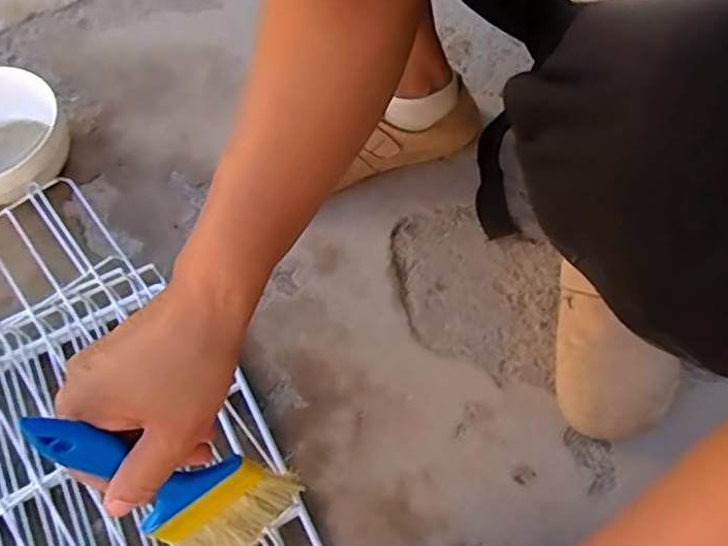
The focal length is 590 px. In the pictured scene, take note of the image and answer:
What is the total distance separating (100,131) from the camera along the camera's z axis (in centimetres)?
67.5

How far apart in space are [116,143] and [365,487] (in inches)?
17.78

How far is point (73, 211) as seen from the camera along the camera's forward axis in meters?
0.636

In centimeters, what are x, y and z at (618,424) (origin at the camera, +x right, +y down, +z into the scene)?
(20.0, 12.0, 44.2)

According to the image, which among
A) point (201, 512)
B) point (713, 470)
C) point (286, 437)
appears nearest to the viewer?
point (713, 470)

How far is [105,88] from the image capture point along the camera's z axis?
2.341 feet

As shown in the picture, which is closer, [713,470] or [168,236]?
[713,470]

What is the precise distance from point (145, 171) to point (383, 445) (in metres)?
0.384

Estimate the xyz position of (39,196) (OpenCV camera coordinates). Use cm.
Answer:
(-29.5, -7.0, 58.4)

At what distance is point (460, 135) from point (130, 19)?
45.2cm

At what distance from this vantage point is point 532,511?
17.92 inches

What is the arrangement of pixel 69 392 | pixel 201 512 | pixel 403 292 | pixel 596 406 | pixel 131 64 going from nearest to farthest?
pixel 69 392, pixel 201 512, pixel 596 406, pixel 403 292, pixel 131 64

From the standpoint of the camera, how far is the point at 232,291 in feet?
1.013

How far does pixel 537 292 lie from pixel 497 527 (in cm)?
21.4

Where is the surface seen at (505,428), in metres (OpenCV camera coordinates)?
(0.121, 0.133, 0.489)

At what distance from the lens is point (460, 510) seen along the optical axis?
18.18 inches

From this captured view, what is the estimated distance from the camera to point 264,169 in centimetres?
31.9

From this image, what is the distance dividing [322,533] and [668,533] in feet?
0.891

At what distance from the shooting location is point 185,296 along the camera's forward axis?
1.014ft

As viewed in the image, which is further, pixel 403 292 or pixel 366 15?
pixel 403 292

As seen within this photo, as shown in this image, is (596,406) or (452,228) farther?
(452,228)

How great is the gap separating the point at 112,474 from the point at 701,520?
0.966 feet

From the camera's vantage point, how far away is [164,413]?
303mm
